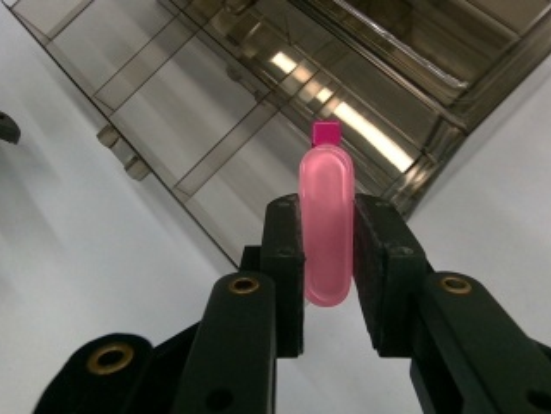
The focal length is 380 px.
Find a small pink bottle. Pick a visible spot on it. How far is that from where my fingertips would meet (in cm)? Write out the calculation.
Where the fingertips would meet: pixel (326, 228), depth ≈ 11.2 cm
Small pink bottle: pixel (326, 166), depth ≈ 9.3 cm
Forward = object depth - fingertip depth = 9.3 - 11.2 = -1.9 cm
Right of the fingertips ≈ -0.2 cm
Down from the fingertips ≈ -1.7 cm
Straight-line distance = sqrt(forward^2 + right^2 + down^2) = sqrt((-1.9)^2 + (-0.2)^2 + (-1.7)^2) = 2.6 cm
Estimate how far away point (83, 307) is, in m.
0.212
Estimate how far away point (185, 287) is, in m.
0.208
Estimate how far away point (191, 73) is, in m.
0.248
